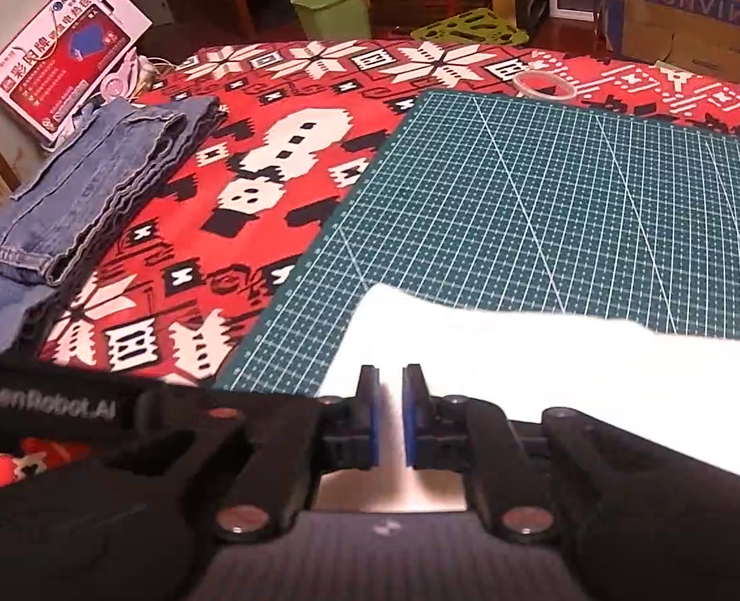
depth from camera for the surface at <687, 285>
20.3 cm
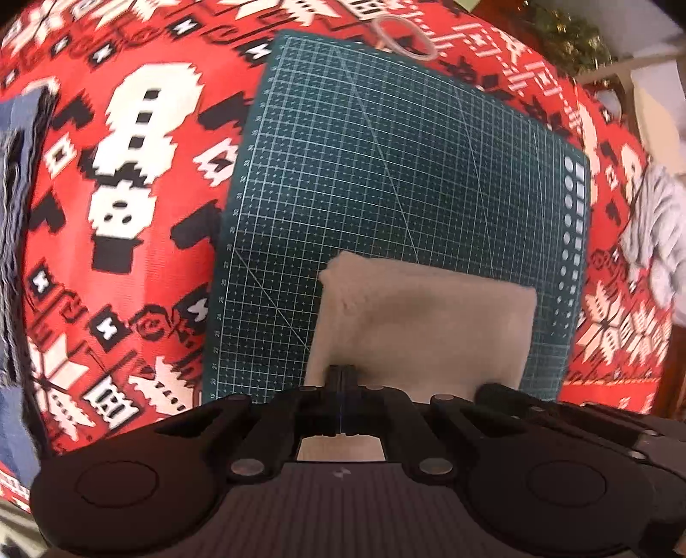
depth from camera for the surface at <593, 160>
23.1 cm
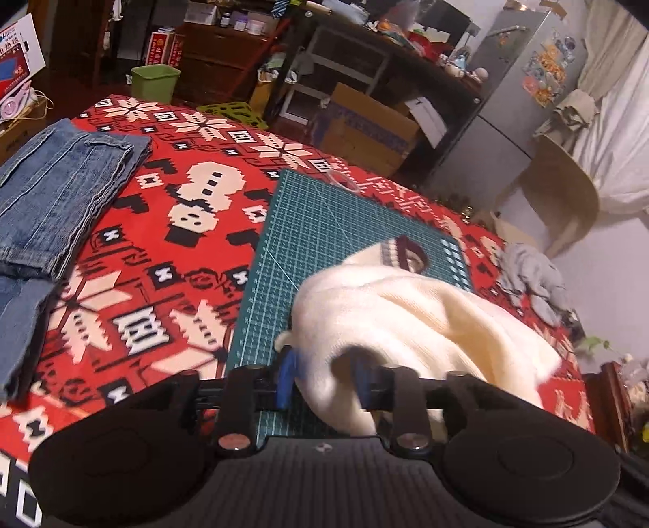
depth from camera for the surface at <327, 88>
154.7 cm
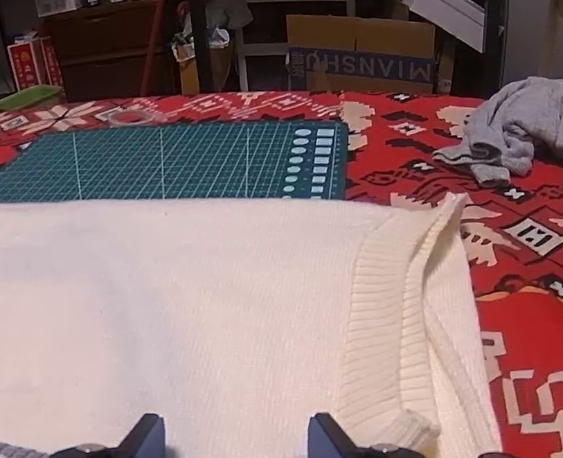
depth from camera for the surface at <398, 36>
146.9 cm
